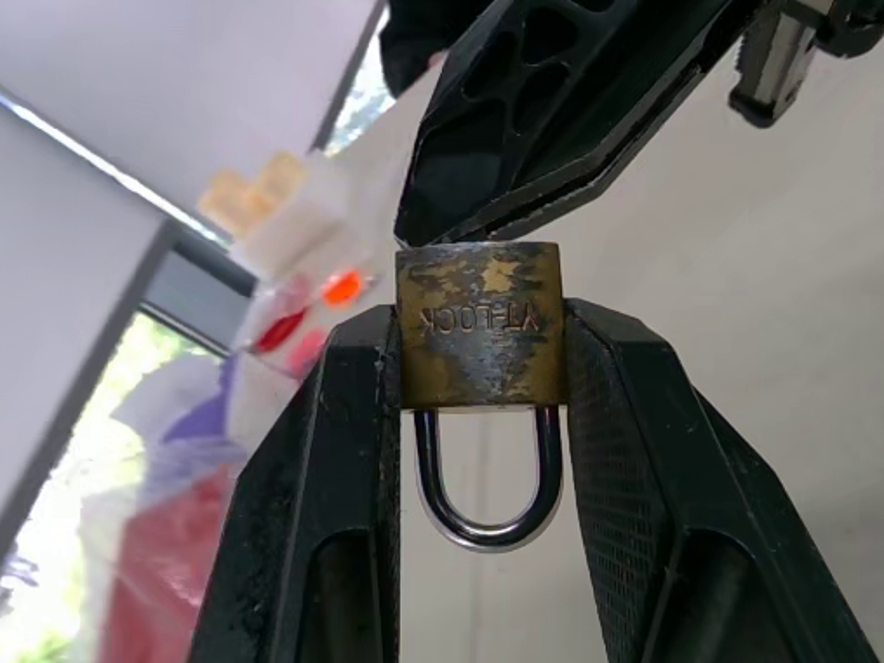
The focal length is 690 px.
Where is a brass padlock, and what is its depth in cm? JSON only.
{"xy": [481, 310], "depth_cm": 9.5}
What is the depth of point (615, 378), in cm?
7.3
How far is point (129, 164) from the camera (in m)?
0.993
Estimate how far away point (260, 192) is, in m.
0.679
